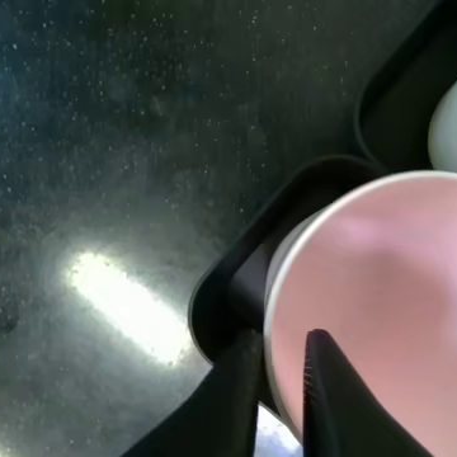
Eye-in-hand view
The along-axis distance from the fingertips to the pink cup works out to 4.3 cm.
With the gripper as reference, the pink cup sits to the right.
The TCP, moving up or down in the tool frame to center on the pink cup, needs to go 0.5 cm up.
